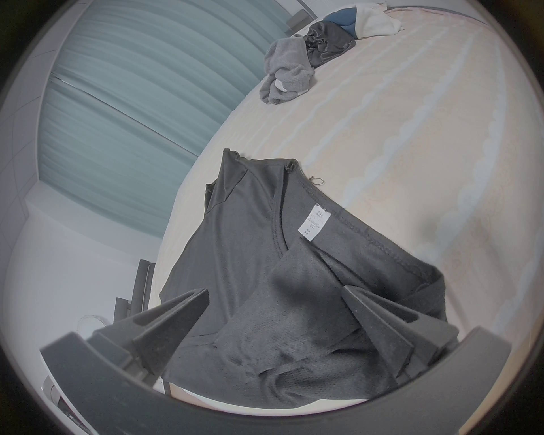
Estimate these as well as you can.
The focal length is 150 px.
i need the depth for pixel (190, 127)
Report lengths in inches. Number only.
45
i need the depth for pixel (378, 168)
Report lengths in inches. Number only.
4
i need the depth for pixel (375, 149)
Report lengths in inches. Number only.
5
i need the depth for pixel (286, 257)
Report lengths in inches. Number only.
5
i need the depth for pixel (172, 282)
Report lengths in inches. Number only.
15
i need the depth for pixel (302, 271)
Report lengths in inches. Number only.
4
